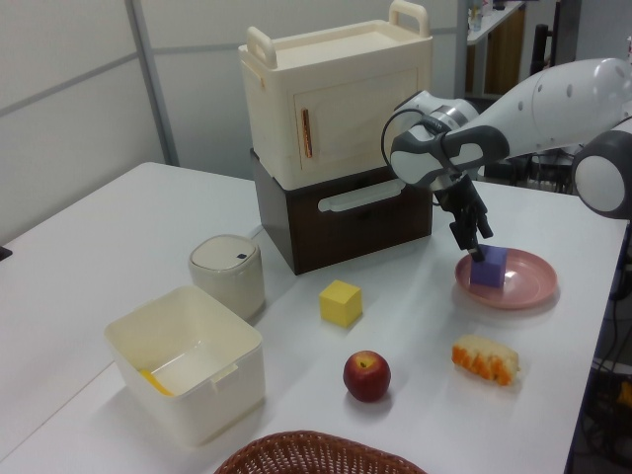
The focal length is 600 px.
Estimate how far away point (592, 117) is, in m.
0.738
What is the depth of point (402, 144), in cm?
101.1
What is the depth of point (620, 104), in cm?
72.5
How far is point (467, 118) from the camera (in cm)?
102.8
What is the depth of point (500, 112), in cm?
85.2
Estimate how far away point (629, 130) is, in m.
0.686
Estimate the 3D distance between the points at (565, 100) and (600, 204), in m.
0.150
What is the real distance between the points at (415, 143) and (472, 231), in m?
0.272
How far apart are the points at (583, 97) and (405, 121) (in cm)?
40.8
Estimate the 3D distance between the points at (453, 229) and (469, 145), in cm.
29.2
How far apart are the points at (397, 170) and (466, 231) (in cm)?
21.1
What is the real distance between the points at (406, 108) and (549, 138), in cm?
34.0
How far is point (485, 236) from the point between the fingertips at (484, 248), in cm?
4.4
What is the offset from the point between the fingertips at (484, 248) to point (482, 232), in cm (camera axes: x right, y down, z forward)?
0.5, -3.2, 3.3
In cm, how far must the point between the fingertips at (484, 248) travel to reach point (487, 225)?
5.2
